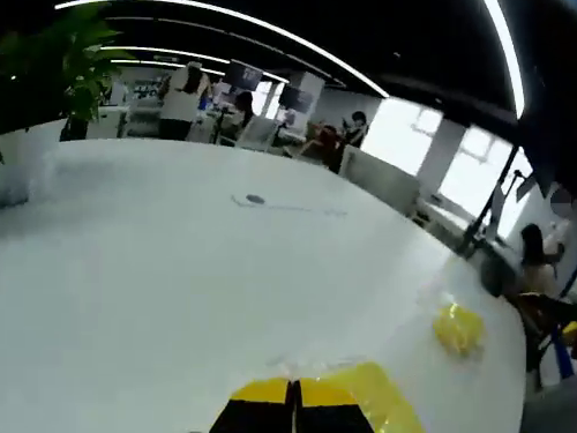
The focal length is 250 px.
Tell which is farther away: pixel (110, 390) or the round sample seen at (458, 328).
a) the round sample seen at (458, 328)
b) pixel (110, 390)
a

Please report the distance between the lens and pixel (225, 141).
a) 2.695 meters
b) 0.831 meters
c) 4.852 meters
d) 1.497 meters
a

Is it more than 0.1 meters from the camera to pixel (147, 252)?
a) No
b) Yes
b

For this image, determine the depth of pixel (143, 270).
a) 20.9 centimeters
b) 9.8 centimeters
a

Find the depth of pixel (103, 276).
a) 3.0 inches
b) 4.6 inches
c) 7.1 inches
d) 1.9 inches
c

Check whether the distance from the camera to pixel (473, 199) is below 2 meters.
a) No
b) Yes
a

